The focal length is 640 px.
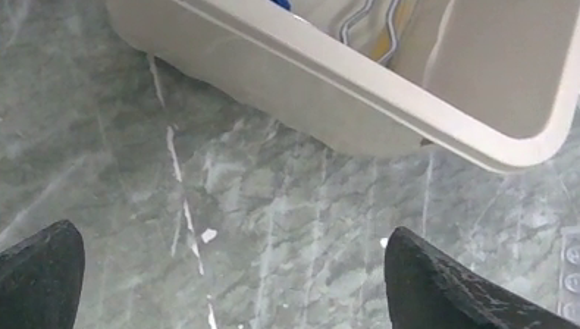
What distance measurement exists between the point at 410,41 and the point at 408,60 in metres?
0.013

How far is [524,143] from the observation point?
25.7 centimetres

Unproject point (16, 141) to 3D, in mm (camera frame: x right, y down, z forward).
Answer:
(-140, -12, 318)

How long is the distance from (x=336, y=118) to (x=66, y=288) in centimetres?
19.4

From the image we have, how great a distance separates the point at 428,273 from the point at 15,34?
0.283 meters

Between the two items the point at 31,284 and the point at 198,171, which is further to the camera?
the point at 198,171

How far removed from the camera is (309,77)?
0.856 ft

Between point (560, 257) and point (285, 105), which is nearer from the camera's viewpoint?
point (285, 105)

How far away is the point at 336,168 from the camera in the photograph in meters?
0.388

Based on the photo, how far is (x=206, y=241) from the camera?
35.0 centimetres

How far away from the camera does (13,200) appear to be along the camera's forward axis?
31.4 centimetres

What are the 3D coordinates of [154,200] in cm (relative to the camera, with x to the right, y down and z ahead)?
(-7.4, 1.9, 34.2)

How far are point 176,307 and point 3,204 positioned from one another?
10.4 centimetres

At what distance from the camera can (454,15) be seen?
0.385 m

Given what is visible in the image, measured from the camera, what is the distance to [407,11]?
0.397 m

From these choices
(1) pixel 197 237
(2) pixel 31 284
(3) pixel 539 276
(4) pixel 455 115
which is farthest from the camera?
(3) pixel 539 276

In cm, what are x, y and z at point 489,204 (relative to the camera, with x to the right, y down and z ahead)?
(13.2, 2.7, 42.9)

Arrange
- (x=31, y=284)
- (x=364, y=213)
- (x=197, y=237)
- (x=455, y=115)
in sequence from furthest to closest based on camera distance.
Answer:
(x=364, y=213) > (x=197, y=237) > (x=455, y=115) > (x=31, y=284)

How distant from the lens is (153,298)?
1.098ft

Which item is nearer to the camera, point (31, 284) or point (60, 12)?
point (31, 284)

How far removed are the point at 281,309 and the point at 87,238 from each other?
0.378ft

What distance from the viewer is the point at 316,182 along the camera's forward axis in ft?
1.250

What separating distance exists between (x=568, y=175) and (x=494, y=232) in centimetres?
8.0
